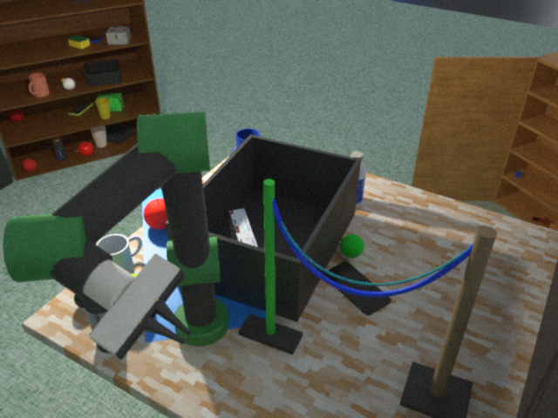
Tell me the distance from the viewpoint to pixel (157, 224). Looks like 1.33 metres.
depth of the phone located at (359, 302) Close to 1.16 metres.
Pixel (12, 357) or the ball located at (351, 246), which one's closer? The ball located at (351, 246) is closer to the camera.
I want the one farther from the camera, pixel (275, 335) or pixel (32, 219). Pixel (275, 335), by depth.
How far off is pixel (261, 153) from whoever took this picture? 1.42 metres from the camera.
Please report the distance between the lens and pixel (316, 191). 1.42 metres.
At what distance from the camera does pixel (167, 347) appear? I'd estimate 1.08 metres.
